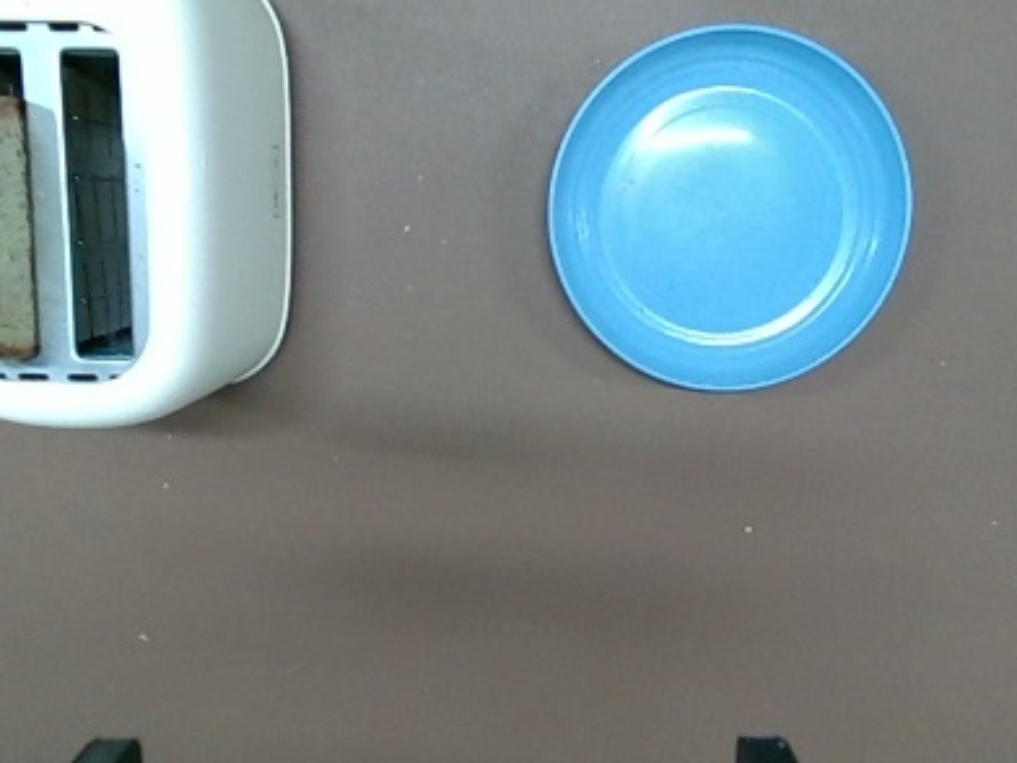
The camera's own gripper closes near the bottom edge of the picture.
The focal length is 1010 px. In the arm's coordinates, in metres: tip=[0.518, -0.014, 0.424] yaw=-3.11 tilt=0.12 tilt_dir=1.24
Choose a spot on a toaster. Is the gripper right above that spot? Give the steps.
Toaster: at (138, 50)
Spot straight below the gripper: (520, 338)
Offset right in the image ~ -0.148 m
Offset up in the image ~ 0.148 m
Image right, in the arm's axes = (cos(yaw), sin(yaw)) = (cos(-3.11), sin(-3.11)) = (-1.000, -0.032)
Image up, in the arm's axes = (-sin(yaw), cos(yaw)) = (0.032, -1.000)
Move = offset right * image right + offset up * image up = -0.148 * (-1.000, -0.032) + 0.148 * (0.032, -1.000) = (0.153, -0.143) m
Goal = tip + move = (0.518, -0.014) + (0.153, -0.143) = (0.671, -0.157) m
Length of the move = sqrt(0.153**2 + (-0.143)**2) = 0.209 m
Lined up (within 0.02 m)? 0.209 >= 0.02, so no
